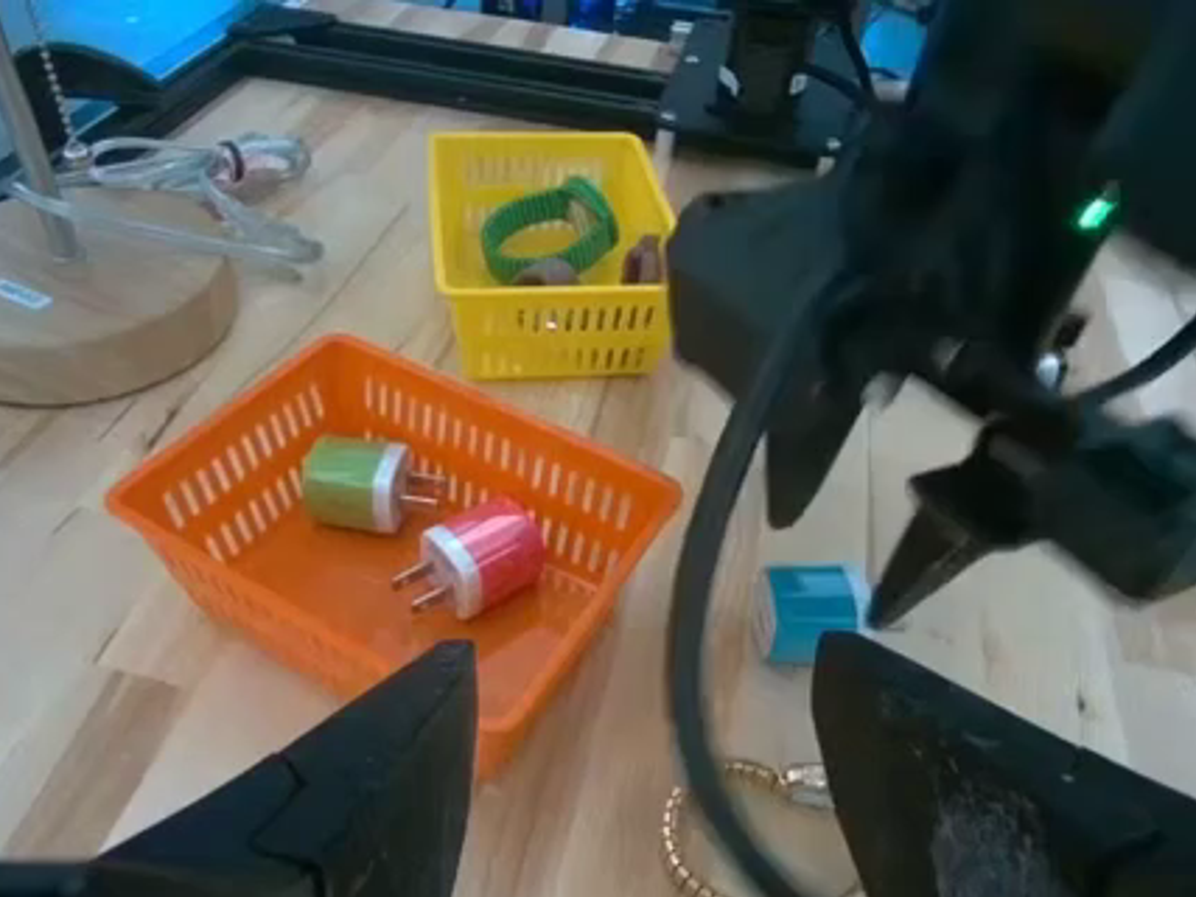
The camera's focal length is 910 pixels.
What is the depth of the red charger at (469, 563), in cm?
31.6
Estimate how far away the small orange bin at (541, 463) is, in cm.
31.9
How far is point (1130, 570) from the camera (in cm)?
18.9
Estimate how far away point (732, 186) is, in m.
0.581
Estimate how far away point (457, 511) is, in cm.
35.8
